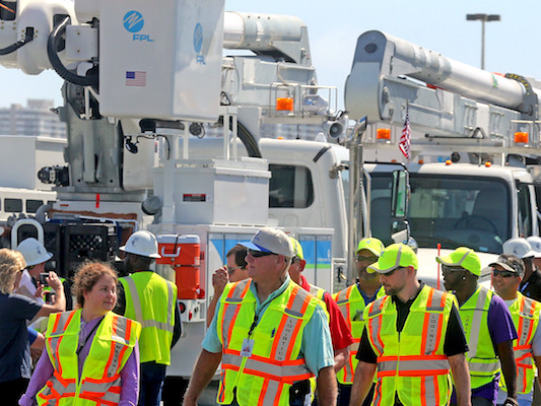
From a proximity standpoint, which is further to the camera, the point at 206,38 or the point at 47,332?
the point at 206,38

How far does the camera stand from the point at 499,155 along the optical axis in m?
33.0

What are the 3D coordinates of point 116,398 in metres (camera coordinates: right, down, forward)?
(-0.76, 0.96, 11.63)

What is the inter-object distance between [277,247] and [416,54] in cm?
1787

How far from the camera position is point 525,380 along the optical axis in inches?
639

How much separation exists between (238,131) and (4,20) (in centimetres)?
416

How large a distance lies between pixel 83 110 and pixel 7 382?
24.1 ft

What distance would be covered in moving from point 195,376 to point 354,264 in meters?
9.83

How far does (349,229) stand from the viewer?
21.4 m

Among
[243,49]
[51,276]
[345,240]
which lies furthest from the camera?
[243,49]

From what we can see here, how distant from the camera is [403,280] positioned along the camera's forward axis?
1247 centimetres

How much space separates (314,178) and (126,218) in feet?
11.7

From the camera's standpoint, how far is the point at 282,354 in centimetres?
1115

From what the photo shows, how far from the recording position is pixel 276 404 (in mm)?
11117

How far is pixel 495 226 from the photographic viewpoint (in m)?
25.8

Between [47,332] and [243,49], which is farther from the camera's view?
[243,49]

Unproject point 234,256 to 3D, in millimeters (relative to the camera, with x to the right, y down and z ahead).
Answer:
(-238, 357, 15820)

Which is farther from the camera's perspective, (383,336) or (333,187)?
(333,187)

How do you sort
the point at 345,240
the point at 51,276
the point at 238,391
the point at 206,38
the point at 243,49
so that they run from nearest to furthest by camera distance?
the point at 238,391 → the point at 51,276 → the point at 206,38 → the point at 345,240 → the point at 243,49

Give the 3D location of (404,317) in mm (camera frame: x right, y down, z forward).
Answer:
(706, 602, 12440)

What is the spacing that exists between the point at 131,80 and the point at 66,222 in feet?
4.85

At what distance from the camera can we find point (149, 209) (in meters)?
19.4

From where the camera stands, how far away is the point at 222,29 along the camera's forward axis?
20.2 metres
